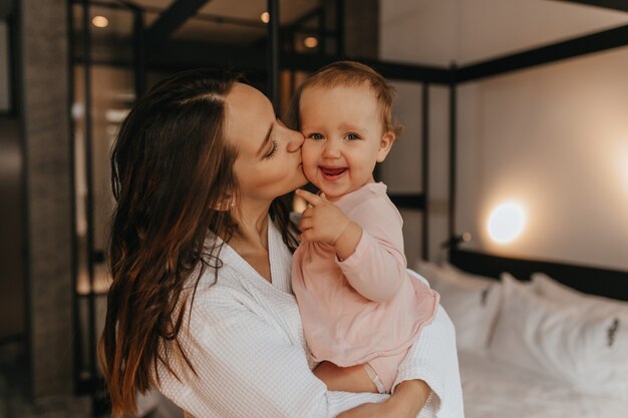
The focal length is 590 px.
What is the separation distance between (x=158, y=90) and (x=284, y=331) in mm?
479

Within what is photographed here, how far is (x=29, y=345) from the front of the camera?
394 centimetres

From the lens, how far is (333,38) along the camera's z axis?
14.6ft

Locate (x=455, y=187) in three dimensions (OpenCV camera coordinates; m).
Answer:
(0.90, -0.13, 3.70)

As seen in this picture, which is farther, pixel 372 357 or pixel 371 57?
pixel 371 57

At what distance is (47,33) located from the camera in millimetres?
3893

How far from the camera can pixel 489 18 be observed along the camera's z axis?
3414 mm

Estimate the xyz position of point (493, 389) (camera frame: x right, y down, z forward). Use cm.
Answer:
(73, 74, 240)

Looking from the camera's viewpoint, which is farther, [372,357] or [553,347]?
[553,347]

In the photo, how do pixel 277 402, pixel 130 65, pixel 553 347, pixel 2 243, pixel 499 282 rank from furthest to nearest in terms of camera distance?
pixel 2 243, pixel 130 65, pixel 499 282, pixel 553 347, pixel 277 402

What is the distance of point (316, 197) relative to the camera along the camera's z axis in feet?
3.12

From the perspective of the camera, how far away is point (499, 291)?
3008 millimetres

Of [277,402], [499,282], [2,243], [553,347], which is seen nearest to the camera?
[277,402]

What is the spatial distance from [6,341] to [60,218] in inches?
68.9

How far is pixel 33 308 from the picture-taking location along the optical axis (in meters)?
3.88

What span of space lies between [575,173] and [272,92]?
2.03 meters

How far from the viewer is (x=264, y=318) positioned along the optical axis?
102cm

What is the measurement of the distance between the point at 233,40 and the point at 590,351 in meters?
4.44

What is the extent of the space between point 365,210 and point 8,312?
4.97m

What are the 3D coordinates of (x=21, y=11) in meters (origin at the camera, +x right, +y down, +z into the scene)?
(-1.90, -1.28, 3.80)

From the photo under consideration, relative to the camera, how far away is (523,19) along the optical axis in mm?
3225

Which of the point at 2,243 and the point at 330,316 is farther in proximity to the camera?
the point at 2,243

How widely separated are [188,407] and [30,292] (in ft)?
10.9
